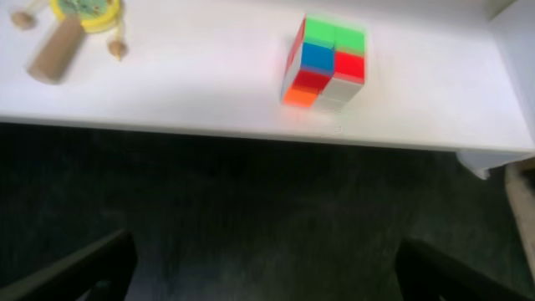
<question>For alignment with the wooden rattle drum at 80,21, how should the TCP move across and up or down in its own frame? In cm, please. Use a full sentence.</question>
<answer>The alignment correction needed for the wooden rattle drum at 80,21 in the gripper frame is 14.8 cm left and 6.4 cm up.</answer>
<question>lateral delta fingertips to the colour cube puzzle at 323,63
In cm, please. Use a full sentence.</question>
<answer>To be in line with the colour cube puzzle at 323,63, the fingertips should slide 3.7 cm right.</answer>
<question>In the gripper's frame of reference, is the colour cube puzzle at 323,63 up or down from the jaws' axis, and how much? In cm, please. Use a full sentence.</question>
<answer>The TCP, moving up or down in the end effector's frame to center on the colour cube puzzle at 323,63, needs to go 3.9 cm up.</answer>
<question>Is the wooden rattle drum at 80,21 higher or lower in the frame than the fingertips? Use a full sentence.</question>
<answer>In the frame, the wooden rattle drum at 80,21 appears higher than the fingertips.</answer>
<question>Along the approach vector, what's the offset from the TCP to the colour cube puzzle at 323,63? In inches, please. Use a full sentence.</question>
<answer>Along the gripper's pointing direction, the colour cube puzzle at 323,63 lies ahead of the fingertips by 4.9 in.</answer>
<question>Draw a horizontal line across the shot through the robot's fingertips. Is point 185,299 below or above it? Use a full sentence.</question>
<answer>In the shot, point 185,299 is below the robot's fingertips.</answer>
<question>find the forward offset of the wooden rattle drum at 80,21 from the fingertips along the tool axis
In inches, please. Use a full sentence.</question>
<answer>To be level with the wooden rattle drum at 80,21, the gripper must still advance 6.3 in.</answer>
